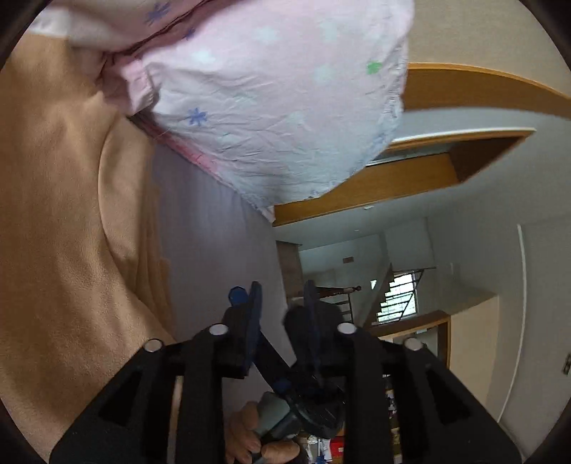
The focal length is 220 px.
- Does the flowered pillow at pixel 271,93 lie beyond 8 cm of the camera? Reply YES or NO.
- YES
- Estimate the distance between the camera and pixel 253,63. Measure in cm. Reply in plain English.
- Roughly 15.1 cm from the viewpoint.
- Any idea how far pixel 283,190 is from pixel 191,69 in cm? Reply in plain English.
- They're about 27.8 cm apart.
- Roughly how much farther back than pixel 282,85 is pixel 347,149 in cm? Reply in plain English.
- Approximately 12.6 cm.
- Say the depth of pixel 292,101. Measure in cm. Reply in plain English.
- Close to 20.2 cm.
- Estimate the distance between the camera and pixel 191,69. Measure in cm. Reply in plain English.
- Roughly 13.6 cm.
